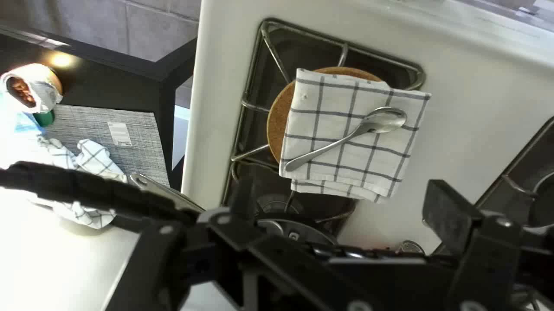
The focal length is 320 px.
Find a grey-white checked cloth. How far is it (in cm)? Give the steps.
Location: (358, 171)
Edges: (286, 127), (411, 149)
Size in pixels = sqrt((411 - 286)**2 + (149 - 127)**2) = 127 px
Actual size ~ 15.5 cm
Depth = focal length * actual size / size in pixels = 320 * 15.5 / 127 = 39.1 cm
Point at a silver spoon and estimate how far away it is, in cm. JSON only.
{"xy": [385, 119], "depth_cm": 35.6}
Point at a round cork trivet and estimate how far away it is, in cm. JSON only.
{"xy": [279, 109], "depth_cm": 40.7}
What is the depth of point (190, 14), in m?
1.300
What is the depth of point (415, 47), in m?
0.383
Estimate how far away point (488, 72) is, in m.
0.387
